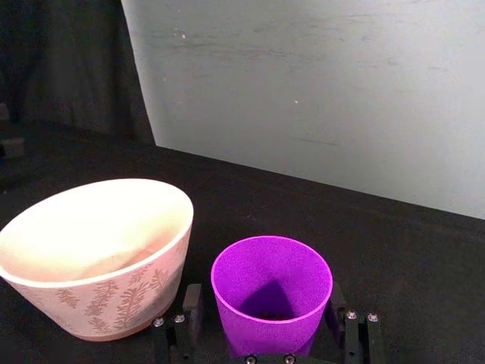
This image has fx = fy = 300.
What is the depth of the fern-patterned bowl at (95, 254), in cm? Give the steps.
Actual span ≈ 13.0 cm
Opposite edges: (96, 183), (96, 340)
Span in the image = 340 − 183 = 157 px
Distance = focal length × actual span ÷ span in the image = 300 × 13.0 ÷ 157 = 24.8 cm
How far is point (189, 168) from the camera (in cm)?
47.2
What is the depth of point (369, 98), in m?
0.62
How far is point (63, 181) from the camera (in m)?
0.45
